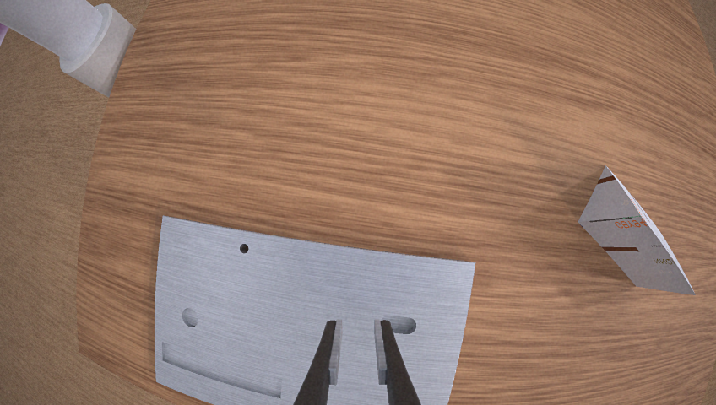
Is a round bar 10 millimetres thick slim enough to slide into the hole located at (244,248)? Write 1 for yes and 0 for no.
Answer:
0
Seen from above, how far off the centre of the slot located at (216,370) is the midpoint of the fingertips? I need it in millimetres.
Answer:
121 millimetres
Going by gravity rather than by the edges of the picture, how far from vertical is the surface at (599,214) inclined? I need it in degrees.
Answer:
0°
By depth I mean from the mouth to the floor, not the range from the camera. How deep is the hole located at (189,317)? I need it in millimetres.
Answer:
4 millimetres
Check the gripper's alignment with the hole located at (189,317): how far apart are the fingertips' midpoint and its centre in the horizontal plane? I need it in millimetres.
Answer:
124 millimetres
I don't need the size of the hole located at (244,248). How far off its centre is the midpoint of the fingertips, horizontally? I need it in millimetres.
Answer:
80 millimetres
